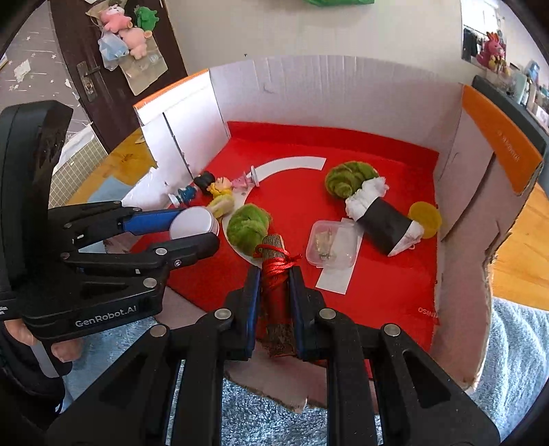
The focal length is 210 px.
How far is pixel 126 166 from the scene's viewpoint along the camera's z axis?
0.33m

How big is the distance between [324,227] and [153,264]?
115mm

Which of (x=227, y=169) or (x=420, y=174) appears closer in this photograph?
(x=420, y=174)

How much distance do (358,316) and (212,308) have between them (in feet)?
0.32

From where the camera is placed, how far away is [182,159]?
221mm

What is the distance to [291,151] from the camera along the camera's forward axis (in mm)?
234

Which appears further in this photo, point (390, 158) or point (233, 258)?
point (390, 158)

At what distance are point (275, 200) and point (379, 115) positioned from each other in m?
0.13

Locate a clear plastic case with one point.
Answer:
(331, 249)

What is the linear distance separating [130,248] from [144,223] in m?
0.06

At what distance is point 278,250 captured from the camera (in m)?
0.12

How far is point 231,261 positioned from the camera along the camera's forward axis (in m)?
0.16

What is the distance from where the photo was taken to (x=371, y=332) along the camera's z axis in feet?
0.23

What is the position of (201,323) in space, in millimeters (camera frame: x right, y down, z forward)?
(-27, 39, 69)

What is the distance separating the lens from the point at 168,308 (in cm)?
13.2

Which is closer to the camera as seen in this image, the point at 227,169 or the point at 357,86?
the point at 357,86

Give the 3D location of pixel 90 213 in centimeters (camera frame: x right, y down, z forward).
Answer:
(-14.5, -0.4, 12.2)

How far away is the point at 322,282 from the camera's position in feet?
0.44

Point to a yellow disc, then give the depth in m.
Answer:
(425,213), 0.138 m
